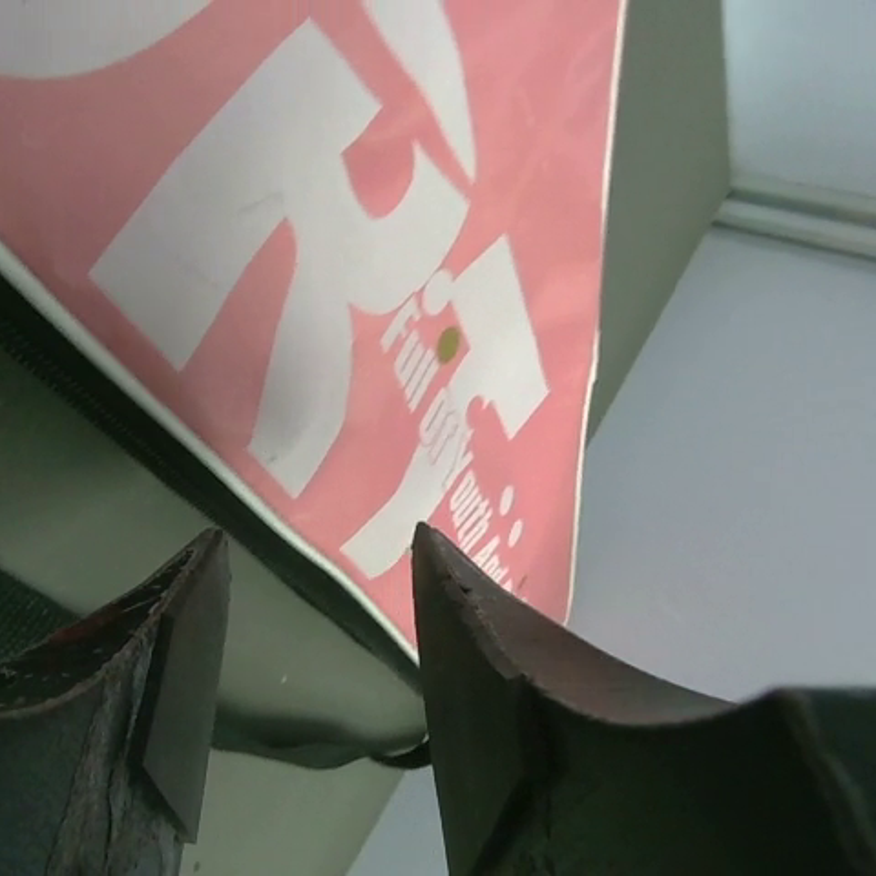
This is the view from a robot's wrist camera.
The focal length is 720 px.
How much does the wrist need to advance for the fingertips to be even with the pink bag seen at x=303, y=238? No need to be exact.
Approximately 5 cm.
